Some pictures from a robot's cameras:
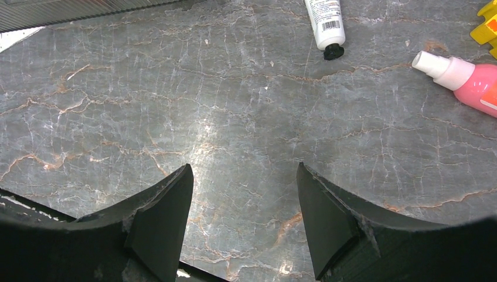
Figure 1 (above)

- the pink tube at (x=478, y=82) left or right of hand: right
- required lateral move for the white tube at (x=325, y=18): right
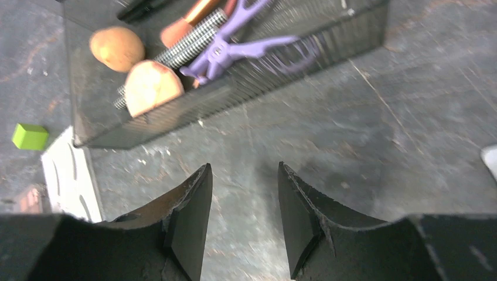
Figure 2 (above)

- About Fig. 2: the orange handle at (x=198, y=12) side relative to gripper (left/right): left
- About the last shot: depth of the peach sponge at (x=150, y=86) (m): 0.204
